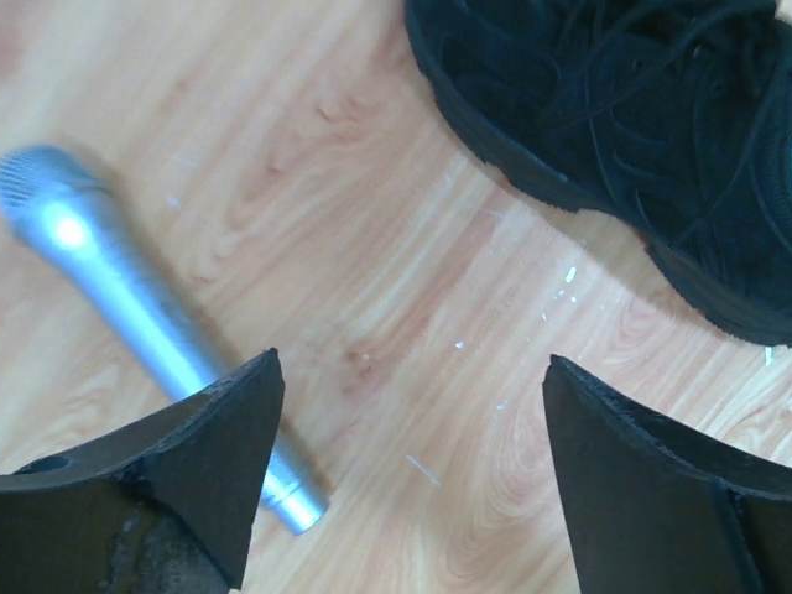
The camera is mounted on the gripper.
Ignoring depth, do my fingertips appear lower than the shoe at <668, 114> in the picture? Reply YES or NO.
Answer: YES
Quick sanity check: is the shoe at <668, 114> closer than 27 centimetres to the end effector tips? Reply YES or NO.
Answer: YES
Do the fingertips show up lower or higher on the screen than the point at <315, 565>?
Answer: higher
